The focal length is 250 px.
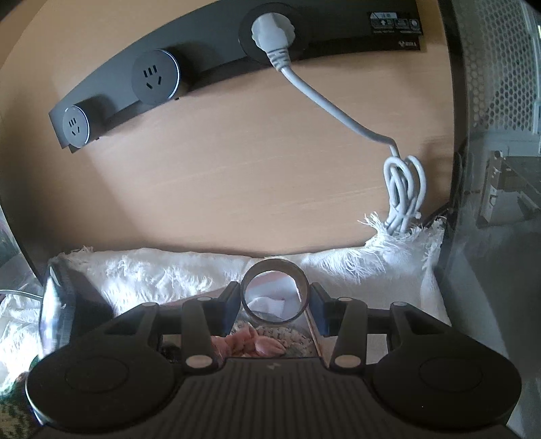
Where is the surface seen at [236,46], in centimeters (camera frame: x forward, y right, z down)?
(18.3, -3.3, -16.6)

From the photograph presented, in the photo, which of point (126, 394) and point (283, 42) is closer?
point (126, 394)

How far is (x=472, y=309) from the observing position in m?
0.161

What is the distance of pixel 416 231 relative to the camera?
237 millimetres

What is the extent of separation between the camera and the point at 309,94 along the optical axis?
6.00 inches

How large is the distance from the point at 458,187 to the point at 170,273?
0.366 m

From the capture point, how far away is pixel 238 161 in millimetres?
273

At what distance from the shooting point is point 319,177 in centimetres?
26.9

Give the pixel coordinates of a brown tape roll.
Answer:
[274,290]

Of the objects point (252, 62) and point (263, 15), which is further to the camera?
point (252, 62)

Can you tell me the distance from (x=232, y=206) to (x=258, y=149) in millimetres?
84

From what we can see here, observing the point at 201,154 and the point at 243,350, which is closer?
the point at 243,350

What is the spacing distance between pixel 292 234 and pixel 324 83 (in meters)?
0.188

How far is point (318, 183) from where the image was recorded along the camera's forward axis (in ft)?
0.898

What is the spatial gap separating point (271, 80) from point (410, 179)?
161 millimetres

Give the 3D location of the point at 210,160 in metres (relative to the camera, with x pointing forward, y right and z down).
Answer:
(0.277, -0.071, -0.079)

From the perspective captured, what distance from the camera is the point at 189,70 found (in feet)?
0.656

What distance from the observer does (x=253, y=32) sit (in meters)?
0.153
